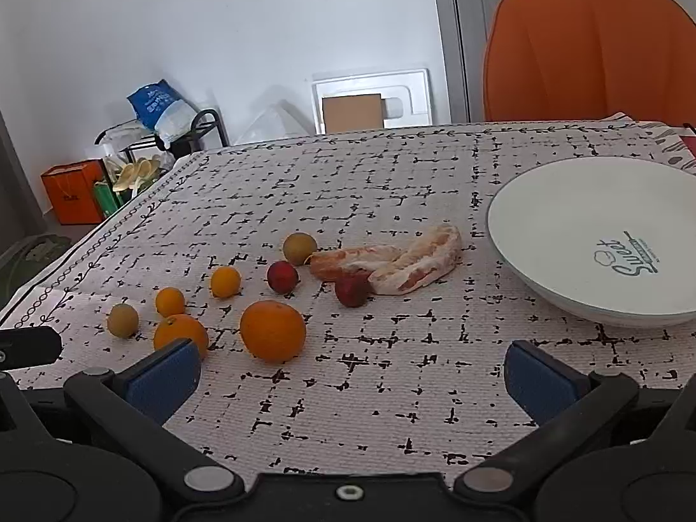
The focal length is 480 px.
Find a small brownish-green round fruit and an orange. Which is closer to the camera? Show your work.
Small brownish-green round fruit: pixel (298, 246), depth ~ 38.1 cm
Orange: pixel (274, 332), depth ~ 28.1 cm
Depths: 28.1 < 38.1
Answer: orange
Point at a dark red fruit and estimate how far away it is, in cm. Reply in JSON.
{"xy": [281, 275], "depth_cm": 35.1}
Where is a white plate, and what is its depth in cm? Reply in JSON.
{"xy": [617, 240], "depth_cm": 32.3}
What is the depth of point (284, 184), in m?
0.533
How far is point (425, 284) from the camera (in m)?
0.332
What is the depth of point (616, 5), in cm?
70.5
